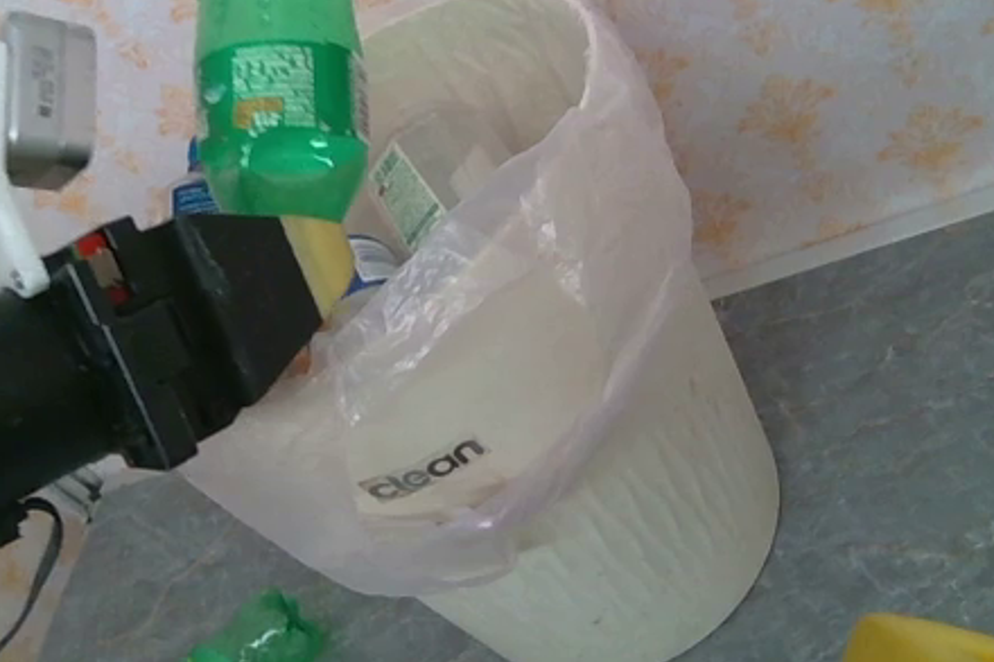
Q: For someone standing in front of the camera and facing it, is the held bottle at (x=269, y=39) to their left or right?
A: right
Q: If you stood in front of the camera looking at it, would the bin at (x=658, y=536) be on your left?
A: yes
